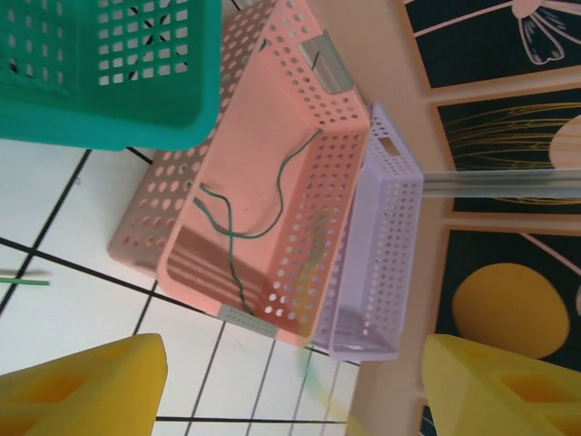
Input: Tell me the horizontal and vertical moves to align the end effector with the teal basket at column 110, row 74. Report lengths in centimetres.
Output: 12.5 cm to the left; 5.3 cm up.
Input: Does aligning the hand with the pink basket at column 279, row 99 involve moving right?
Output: No.
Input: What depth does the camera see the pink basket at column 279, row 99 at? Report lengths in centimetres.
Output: 43.3 cm.
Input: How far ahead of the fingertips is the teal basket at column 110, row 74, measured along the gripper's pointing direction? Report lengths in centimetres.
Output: 19.3 cm.
